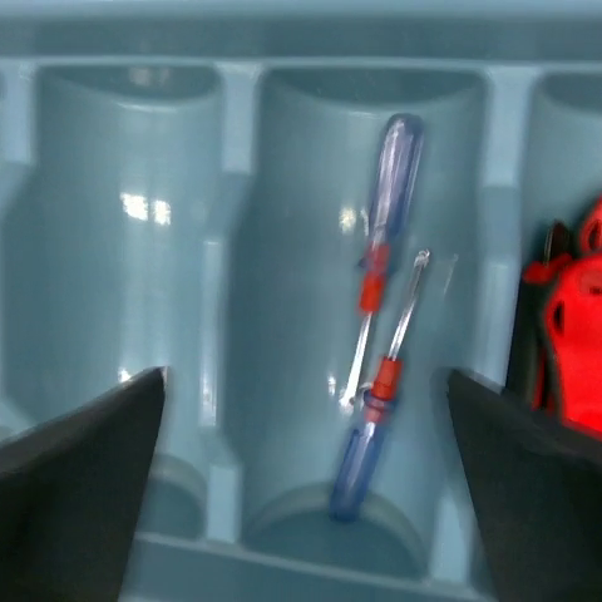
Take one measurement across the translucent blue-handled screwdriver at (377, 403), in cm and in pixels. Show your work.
Real size ~ 16.3 cm
Opposite edges: (340, 520), (427, 251)
Size in the image = sqrt((427 - 340)**2 + (520 - 251)**2) = 283 px
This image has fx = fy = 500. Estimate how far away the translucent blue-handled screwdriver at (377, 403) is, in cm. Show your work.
Distance from the camera = focal length * real size / size in the image = 500 * 16.3 / 283 = 28.8 cm
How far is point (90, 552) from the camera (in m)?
0.10
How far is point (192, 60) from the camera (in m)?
0.24
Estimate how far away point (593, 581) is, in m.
0.07
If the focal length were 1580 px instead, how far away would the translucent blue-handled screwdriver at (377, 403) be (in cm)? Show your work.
Distance from the camera = focal length * real size / size in the image = 1580 * 16.3 / 283 = 91.0 cm
